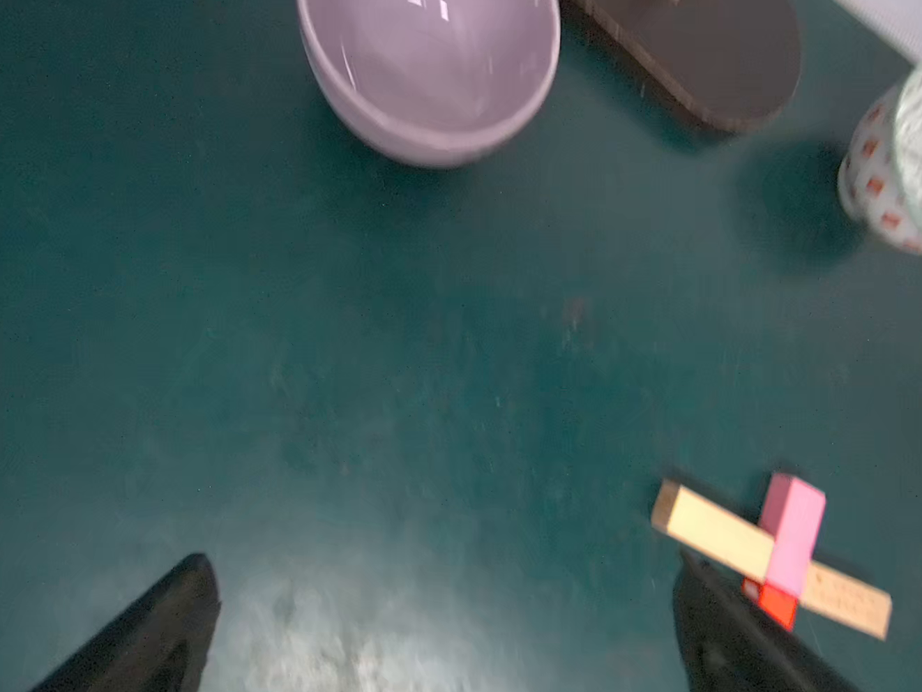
Which direction and how far sideways to align the fingertips with the lilac bowl @ (x=424, y=25) (centimetres)? Round it. Positive means right.
Answer:
-1
What is the depth gap between the gripper fingertips and the lilac bowl @ (x=424, y=25), along the approach direction only (centimetres)? Round it.
Answer:
22
For pointing straight at the lilac bowl @ (x=424, y=25), is the needed shift up or down in the camera frame?
Answer:
up
